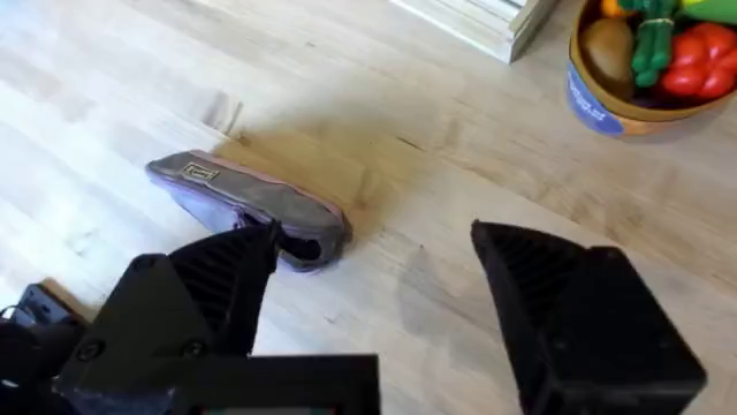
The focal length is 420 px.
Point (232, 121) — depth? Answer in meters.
approximately 0.526 meters

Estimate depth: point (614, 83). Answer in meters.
approximately 0.343 meters

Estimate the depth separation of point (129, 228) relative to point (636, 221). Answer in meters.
approximately 0.135 meters

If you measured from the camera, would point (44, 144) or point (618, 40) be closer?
point (618, 40)

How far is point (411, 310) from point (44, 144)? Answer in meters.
approximately 0.566 meters

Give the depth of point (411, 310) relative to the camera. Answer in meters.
approximately 0.438 meters

